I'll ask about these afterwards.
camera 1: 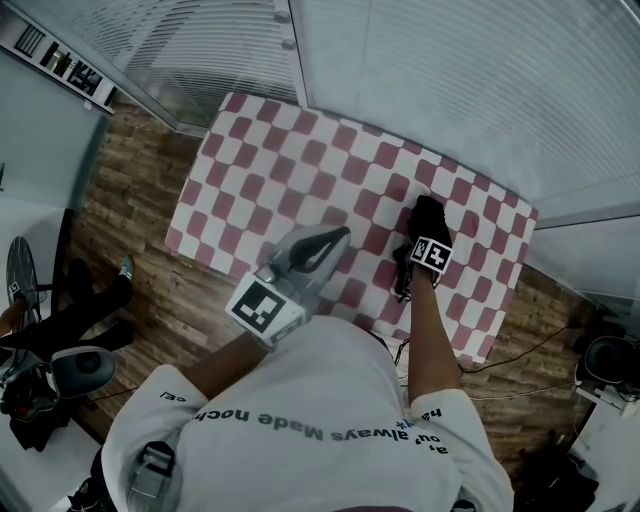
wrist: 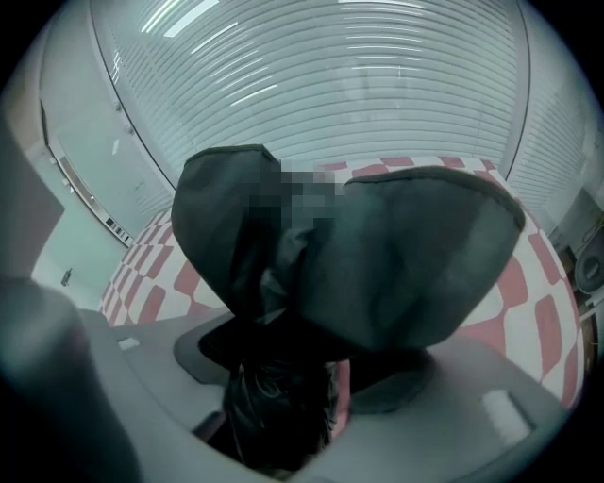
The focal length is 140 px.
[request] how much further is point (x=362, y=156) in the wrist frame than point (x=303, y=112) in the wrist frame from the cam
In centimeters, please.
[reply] 9.9 cm
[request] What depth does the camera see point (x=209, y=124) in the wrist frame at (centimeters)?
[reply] 31.8 cm
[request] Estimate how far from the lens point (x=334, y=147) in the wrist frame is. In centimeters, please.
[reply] 41.1 cm
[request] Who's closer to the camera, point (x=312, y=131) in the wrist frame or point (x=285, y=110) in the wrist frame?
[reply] Point (x=285, y=110) in the wrist frame
